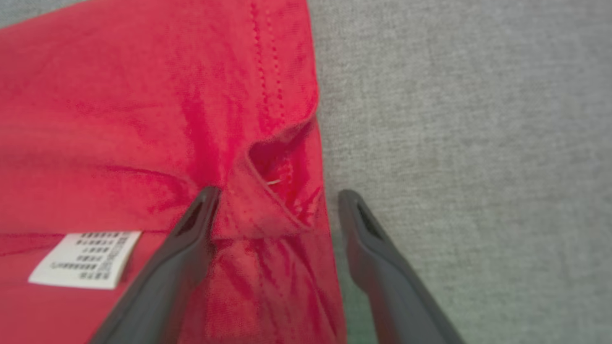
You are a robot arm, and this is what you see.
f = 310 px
1. Work out how far the surface at (279, 61) is from the camera's viewpoint. Round it. Answer in a sentence.
The surface at (279, 61) sits about 10 centimeters away.
2. Compute the norm of the vector from the surface at (166, 86) to the surface at (521, 217). Round it. Tell me briefly.
About 12 centimeters apart.
3. Looking at this photo, what's the depth of the surface at (279, 96)? Round it. Answer in a sentence.
I'd say 10 centimeters.
4. From the camera, how far is the surface at (521, 217)? Round it. Tell me briefly.
About 9 centimeters.
